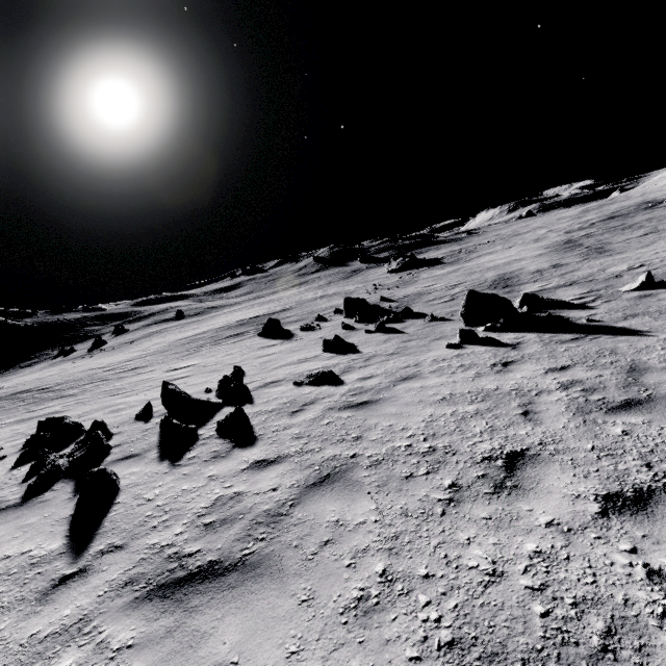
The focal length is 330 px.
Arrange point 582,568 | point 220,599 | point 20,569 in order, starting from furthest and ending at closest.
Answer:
1. point 20,569
2. point 220,599
3. point 582,568

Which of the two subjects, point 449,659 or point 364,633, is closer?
point 449,659

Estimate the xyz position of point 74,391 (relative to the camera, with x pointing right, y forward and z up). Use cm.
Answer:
(-1320, 1700, -300)

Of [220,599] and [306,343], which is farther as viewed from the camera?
[306,343]

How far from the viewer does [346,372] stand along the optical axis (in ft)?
31.2

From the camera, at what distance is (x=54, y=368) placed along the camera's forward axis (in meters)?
33.9

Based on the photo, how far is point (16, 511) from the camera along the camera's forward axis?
475 cm

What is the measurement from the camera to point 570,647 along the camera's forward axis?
6.46 ft

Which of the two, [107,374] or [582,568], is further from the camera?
[107,374]

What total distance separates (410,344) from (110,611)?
9.98m

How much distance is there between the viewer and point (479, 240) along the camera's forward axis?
6962 centimetres

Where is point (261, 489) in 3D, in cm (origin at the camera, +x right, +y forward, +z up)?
(-90, 420, -198)

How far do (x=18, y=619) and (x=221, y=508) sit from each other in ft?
5.89

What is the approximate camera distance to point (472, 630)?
2.15 m

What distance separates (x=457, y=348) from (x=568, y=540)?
292 inches

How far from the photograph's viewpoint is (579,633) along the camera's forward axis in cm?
204

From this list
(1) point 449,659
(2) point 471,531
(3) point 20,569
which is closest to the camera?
(1) point 449,659

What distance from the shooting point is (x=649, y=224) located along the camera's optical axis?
94.8ft

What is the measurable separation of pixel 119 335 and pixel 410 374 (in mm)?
59530

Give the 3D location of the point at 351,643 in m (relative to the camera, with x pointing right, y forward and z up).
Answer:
(0.12, 2.20, -2.05)

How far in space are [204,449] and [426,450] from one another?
374 centimetres

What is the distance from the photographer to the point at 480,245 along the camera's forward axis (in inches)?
2269

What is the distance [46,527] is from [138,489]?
103 centimetres
